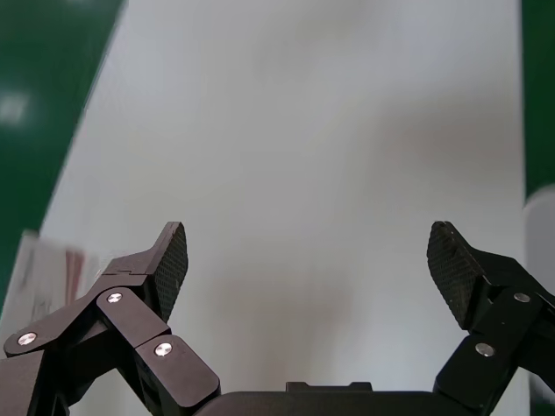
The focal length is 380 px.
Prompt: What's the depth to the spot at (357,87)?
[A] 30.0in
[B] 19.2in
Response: B

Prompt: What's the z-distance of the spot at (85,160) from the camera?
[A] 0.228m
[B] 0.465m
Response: B

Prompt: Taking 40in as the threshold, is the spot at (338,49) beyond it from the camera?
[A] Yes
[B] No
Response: B

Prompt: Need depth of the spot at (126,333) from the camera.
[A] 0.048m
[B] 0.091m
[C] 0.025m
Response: B

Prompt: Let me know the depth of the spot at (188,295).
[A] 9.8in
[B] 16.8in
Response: B

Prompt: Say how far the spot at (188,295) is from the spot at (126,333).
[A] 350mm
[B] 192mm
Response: A

